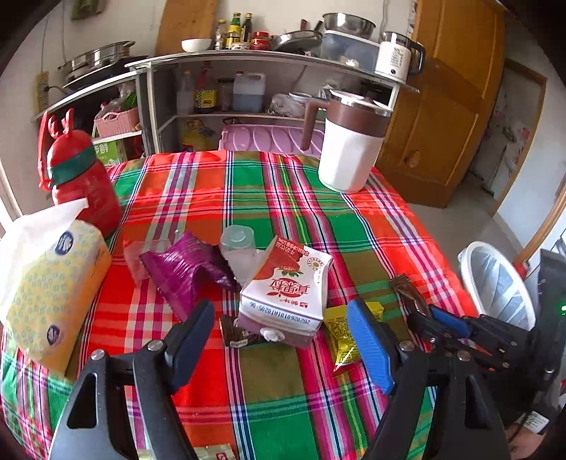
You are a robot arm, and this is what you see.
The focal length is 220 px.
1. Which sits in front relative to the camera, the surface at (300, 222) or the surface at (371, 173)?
The surface at (300, 222)
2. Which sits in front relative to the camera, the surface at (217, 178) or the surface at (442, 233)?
The surface at (217, 178)
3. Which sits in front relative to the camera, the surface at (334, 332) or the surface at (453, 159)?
The surface at (334, 332)
